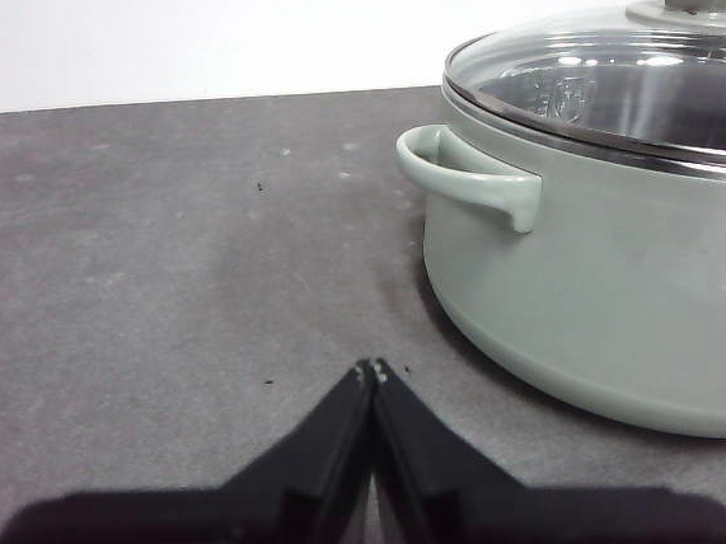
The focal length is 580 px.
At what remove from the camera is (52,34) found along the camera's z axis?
66.5 cm

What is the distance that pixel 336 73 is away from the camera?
0.749 metres

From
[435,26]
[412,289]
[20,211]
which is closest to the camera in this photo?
[412,289]

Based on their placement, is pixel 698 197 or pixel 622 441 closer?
pixel 698 197

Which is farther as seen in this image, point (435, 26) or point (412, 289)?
point (435, 26)

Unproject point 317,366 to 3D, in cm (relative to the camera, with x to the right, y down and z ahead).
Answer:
(-2.5, 5.1, 31.3)

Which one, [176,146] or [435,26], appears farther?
[435,26]

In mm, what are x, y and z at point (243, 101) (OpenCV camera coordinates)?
(-152, -218, 733)

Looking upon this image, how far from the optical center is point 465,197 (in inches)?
8.93

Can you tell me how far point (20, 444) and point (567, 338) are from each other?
9.96 inches

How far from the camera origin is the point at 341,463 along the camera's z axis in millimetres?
89

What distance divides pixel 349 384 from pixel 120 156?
0.539 meters

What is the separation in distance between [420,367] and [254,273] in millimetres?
141

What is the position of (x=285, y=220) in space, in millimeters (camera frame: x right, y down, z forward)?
(-61, -41, 455)

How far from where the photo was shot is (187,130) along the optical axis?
2.111 feet

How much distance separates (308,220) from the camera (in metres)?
0.454

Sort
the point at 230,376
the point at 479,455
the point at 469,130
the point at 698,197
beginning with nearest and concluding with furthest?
1. the point at 479,455
2. the point at 698,197
3. the point at 469,130
4. the point at 230,376

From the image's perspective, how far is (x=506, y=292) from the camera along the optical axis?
0.846ft

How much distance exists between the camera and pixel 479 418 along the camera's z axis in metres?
0.279

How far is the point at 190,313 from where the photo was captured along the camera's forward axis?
14.00 inches

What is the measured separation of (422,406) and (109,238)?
392 millimetres

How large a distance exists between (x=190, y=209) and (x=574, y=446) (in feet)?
1.133

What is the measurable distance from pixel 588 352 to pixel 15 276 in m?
0.363
